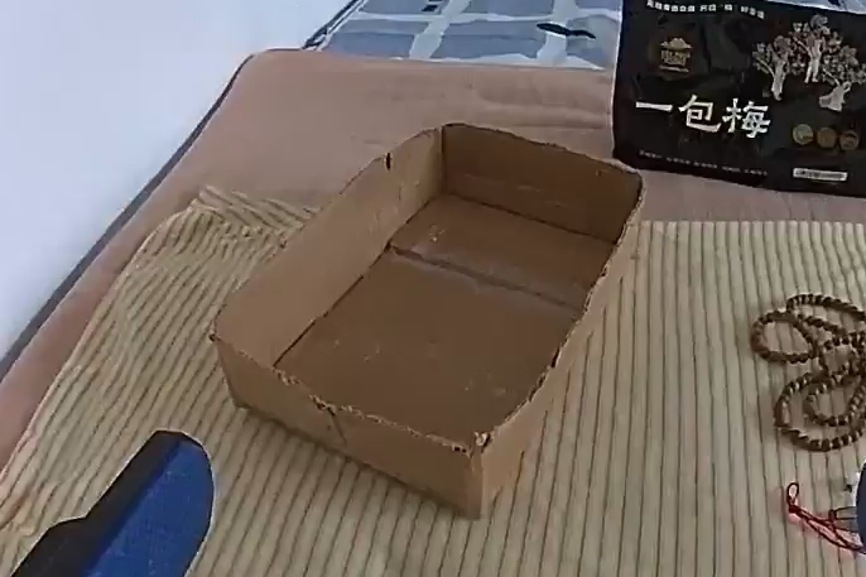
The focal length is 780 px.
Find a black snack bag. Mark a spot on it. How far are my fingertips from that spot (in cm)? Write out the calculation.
Where the fingertips would meet: at (525, 425), depth ≈ 13.1 cm
Black snack bag: at (739, 89), depth ≈ 61.3 cm
Forward = object depth − fingertip depth = 61.3 − 13.1 = 48.2 cm
Right of the fingertips ≈ 17.3 cm
Down from the fingertips ≈ -14.3 cm
Distance = √(forward² + right² + down²) = √(48.2² + 17.3² + (-14.3)²) = 53.2 cm
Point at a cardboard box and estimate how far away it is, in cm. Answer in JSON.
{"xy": [415, 328], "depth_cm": 47.7}
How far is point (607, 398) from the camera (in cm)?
43.8
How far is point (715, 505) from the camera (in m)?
0.376
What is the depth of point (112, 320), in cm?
47.6
